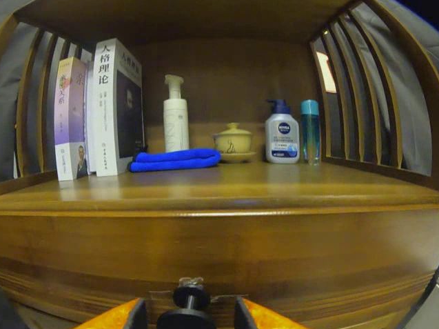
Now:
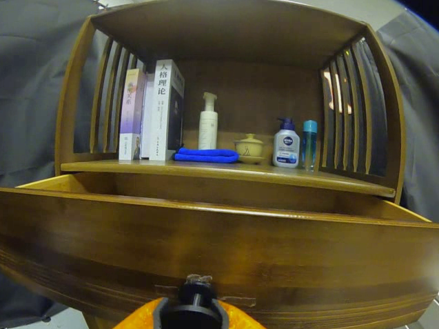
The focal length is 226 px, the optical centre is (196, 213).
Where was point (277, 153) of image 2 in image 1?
[271, 145]
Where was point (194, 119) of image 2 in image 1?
[157, 112]
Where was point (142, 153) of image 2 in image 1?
[90, 166]
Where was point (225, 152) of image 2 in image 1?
[201, 153]
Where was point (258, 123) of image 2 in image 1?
[240, 109]
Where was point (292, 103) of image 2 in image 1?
[280, 82]
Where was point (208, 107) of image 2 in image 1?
[173, 94]
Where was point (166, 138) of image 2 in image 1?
[116, 143]
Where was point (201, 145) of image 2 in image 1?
[169, 144]
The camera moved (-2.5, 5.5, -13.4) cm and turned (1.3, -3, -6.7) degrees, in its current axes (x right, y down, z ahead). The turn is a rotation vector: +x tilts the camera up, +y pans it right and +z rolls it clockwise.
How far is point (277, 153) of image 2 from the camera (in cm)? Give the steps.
In image 1: (271, 145)
Lens distortion: too large to triangulate
Depth: about 50.3 cm
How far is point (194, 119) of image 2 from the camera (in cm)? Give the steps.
In image 1: (157, 112)
Lens distortion: too large to triangulate
Depth: about 58.9 cm
